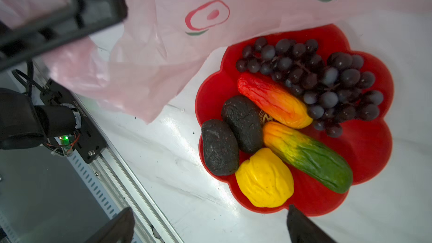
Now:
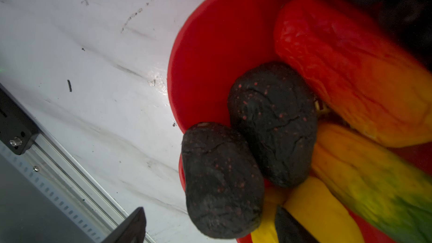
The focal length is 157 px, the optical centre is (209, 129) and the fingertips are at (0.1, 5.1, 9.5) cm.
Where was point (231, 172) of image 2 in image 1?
[221, 132]
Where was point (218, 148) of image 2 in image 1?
[216, 124]
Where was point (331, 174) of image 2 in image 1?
[272, 143]
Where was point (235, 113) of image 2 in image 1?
[224, 115]
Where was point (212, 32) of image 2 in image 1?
[213, 85]
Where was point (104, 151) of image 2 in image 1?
[148, 155]
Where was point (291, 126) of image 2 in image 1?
[246, 118]
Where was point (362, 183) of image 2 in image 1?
[284, 143]
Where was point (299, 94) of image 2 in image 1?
[248, 106]
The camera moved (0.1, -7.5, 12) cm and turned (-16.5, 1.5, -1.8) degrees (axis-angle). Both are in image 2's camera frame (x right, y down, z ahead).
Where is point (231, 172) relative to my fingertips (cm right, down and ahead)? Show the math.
Match in image 1: (221, 132)
Lens distortion: small
Without the rotation = (221, 132) rotated by (16.5, -1.5, 1.8) degrees = (218, 86)
Shift in y = 86 - 172 = -86 px
Pixels from centre = 86 - 129 = -43 px
Depth = (focal length * move down - pixels from centre * move ahead) / shift = (157 * (-7.5) - (-43) * 12) / (-86) = (-1177.5 - (-516)) / (-86) = -661.5 / (-86) = 7.7 cm
Right of the camera = (x - centre x) * depth / focal length = (231 - 209) * 7.7 / 157 = 1.1 cm
Down from the camera = (y - centre y) * depth / focal length = (172 - 129) * 7.7 / 157 = 2.1 cm
Offset = (right, down, depth) - fingertips = (1.1, 2.1, 7.7) - (0.1, 5.1, 9.5) = (1.0, -3.0, -1.8) cm
Between the fingers? no
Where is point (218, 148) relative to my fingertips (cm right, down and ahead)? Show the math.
Match in image 1: (216, 124)
Lens distortion: small
Without the rotation = (216, 124) rotated by (16.5, -1.5, 1.8) degrees = (213, 77)
Shift in y = 77 - 148 = -71 px
Pixels from centre = 77 - 129 = -52 px
Depth = (focal length * move down - pixels from centre * move ahead) / shift = (157 * (-7.5) - (-52) * 12) / (-71) = (-1177.5 - (-624)) / (-71) = -553.5 / (-71) = 7.8 cm
Right of the camera = (x - centre x) * depth / focal length = (218 - 209) * 7.8 / 157 = 0.4 cm
Down from the camera = (y - centre y) * depth / focal length = (148 - 129) * 7.8 / 157 = 0.9 cm
Offset = (right, down, depth) - fingertips = (0.4, 0.9, 7.8) - (0.1, 5.1, 9.5) = (0.3, -4.2, -1.7) cm
Between the fingers? no
